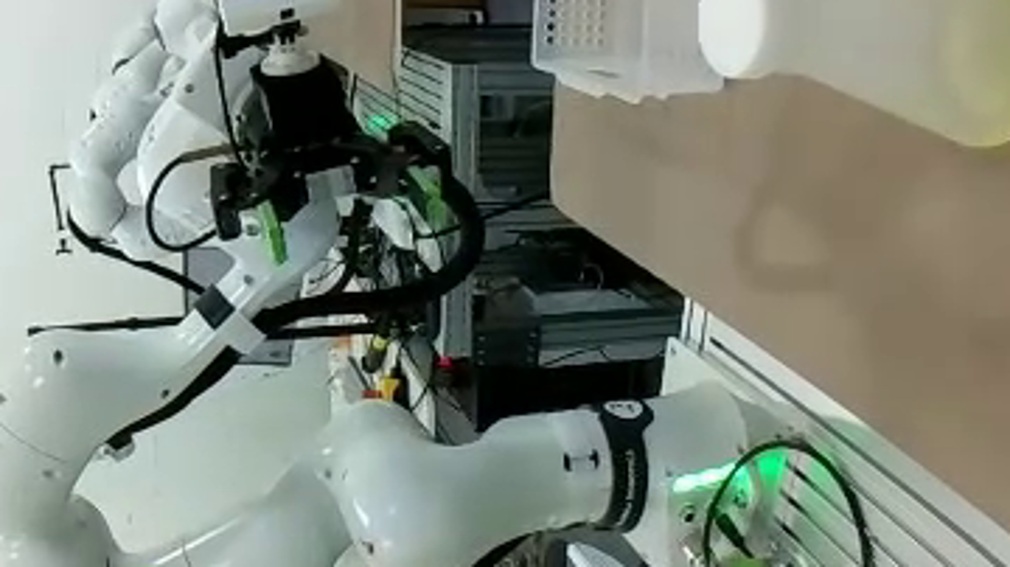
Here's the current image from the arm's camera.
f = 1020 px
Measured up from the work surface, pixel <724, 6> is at 0.17 m.
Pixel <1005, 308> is 0.00 m above the work surface.
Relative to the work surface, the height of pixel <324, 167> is 0.30 m.
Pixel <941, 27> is 0.08 m above the work surface.
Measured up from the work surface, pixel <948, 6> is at 0.07 m.
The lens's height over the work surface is 0.41 m.
